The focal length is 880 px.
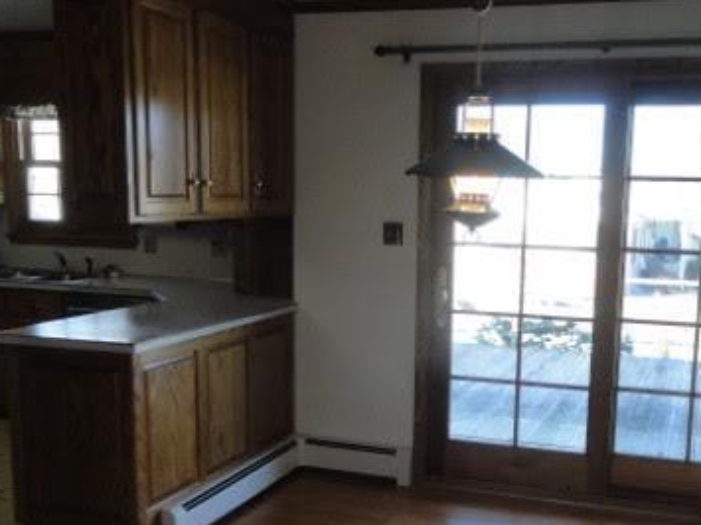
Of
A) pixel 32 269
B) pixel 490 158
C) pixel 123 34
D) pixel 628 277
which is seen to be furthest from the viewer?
pixel 32 269

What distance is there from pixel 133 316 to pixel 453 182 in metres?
2.28

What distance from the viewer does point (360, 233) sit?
448cm

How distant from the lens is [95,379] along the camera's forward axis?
3.47 meters

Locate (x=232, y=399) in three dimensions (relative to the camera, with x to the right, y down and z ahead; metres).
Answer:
(-0.55, 0.64, 4.10)

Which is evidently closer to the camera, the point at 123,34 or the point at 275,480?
the point at 123,34

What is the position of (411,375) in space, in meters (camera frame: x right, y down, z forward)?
(0.31, 0.57, 4.40)

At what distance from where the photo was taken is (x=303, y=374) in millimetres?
4672

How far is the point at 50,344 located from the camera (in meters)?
3.49

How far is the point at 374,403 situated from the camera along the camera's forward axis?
4.51 metres

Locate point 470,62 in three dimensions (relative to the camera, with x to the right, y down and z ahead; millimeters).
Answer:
(566, -930, 4184)

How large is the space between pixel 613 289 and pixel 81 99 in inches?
94.1

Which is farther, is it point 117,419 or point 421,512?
point 421,512

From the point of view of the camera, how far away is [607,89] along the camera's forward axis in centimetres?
397

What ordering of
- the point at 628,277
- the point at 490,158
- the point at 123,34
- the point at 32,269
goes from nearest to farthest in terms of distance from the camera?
the point at 490,158 < the point at 123,34 < the point at 628,277 < the point at 32,269

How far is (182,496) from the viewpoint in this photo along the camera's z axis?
12.2ft

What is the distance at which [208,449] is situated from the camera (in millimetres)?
3921

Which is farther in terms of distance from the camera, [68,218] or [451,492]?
[451,492]

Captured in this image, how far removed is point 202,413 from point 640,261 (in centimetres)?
209

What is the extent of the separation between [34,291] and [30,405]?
75.6 inches

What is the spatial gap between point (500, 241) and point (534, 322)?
423 millimetres

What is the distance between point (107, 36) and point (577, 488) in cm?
287

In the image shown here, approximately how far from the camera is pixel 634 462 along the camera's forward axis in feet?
13.3
